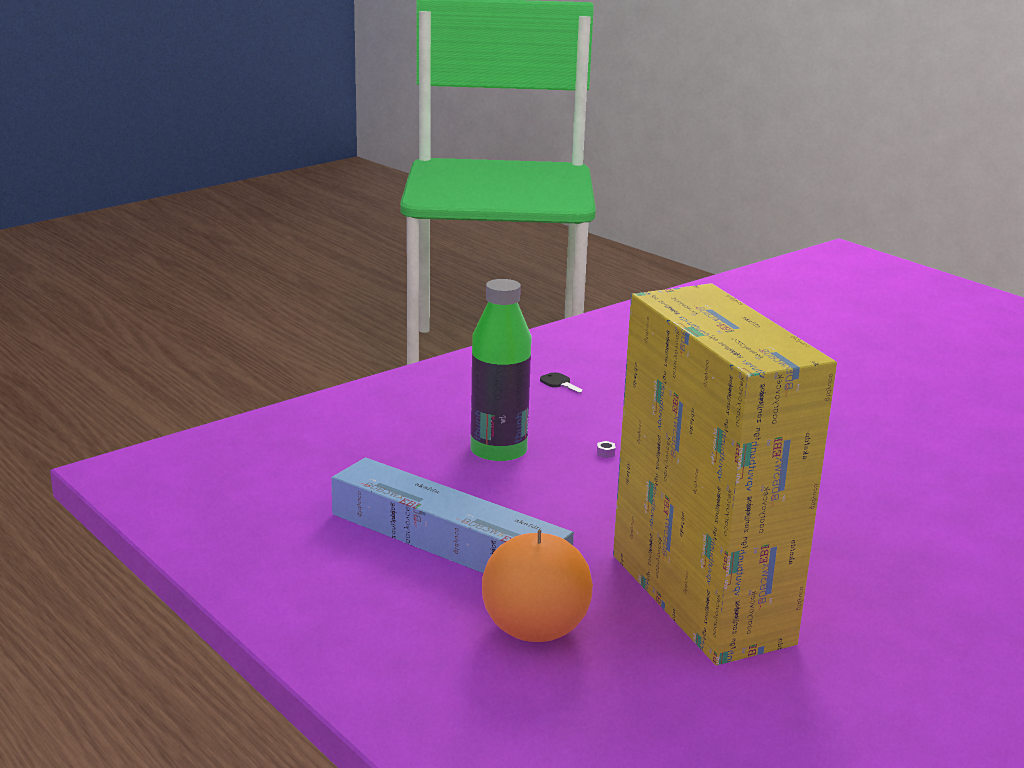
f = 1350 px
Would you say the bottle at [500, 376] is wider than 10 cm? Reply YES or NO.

NO

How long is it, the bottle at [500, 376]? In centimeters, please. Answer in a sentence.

A ruler laid along the bottle at [500, 376] would read about 16.6 cm.

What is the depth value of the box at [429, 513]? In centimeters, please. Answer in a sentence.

The picture puts the box at [429, 513] at a depth of 106.3 cm.

